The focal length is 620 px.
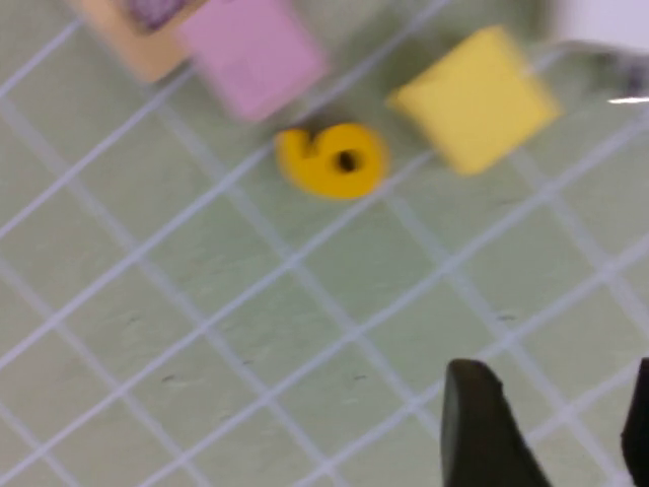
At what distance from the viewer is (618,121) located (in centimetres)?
25.0

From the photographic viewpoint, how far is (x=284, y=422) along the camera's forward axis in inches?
11.03

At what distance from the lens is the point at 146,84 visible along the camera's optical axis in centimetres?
25.8

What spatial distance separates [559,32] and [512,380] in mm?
144

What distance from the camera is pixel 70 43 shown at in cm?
25.7

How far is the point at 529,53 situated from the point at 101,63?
0.174m

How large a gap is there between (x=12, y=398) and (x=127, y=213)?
10.3cm

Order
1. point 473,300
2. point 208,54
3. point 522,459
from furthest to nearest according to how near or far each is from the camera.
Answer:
point 473,300 > point 208,54 > point 522,459

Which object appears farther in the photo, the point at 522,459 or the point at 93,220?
the point at 93,220

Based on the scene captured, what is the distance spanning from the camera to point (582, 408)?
0.893ft

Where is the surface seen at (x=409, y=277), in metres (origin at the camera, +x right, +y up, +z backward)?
(0.035, -0.012, -0.265)

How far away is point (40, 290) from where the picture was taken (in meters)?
0.275

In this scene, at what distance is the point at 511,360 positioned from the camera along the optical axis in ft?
0.885

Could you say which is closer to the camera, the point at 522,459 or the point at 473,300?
the point at 522,459

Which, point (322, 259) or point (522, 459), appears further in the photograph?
point (322, 259)

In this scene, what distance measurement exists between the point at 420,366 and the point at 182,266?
0.113m

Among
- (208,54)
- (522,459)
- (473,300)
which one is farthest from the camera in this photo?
(473,300)

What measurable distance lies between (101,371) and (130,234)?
0.065m

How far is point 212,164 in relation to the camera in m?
0.262

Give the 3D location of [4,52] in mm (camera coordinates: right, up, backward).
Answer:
(-134, 82, -258)

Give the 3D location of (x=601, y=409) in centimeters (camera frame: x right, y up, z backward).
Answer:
(12.0, -7.0, -27.2)

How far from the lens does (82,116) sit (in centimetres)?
26.1

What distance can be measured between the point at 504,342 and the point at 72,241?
0.193m
